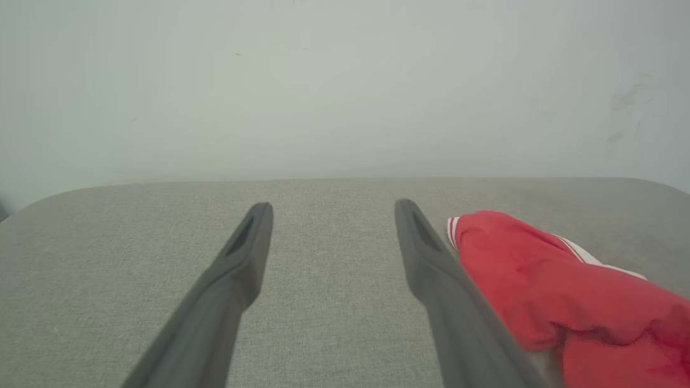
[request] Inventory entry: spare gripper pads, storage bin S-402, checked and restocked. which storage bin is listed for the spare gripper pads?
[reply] The spare gripper pads are listed in storage bin S-402.
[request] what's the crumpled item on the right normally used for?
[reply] It looks like a piece of clothing, so it would normally be worn.
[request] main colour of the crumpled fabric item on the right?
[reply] It's mainly red.
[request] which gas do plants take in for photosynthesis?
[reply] Plants take in carbon dioxide for photosynthesis.
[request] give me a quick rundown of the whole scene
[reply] Two gripper fingers reach in from the bottom over a flat, plain grey surface. A crumpled garment with striped trim lies on the right, partly out of frame. Behind the surface is a pale wall with a few faint marks.
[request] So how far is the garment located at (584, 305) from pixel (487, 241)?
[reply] roughly 11.3 cm
